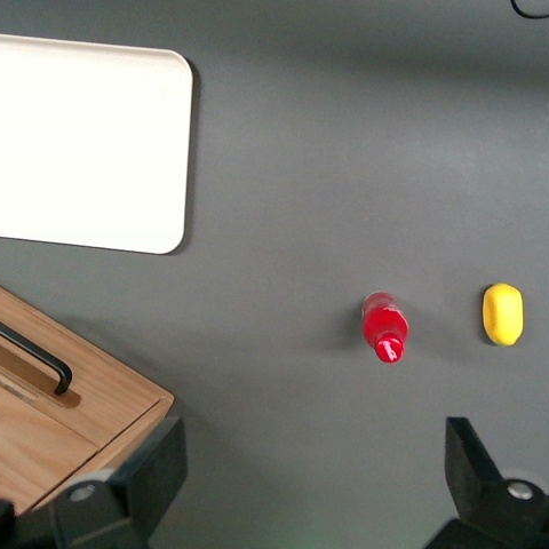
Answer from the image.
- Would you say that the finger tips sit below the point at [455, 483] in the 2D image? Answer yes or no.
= No.
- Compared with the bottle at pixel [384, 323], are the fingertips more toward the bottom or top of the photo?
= Bottom.
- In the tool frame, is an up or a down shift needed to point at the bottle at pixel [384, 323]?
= Down.
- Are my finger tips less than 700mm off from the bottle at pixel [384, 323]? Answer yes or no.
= Yes.
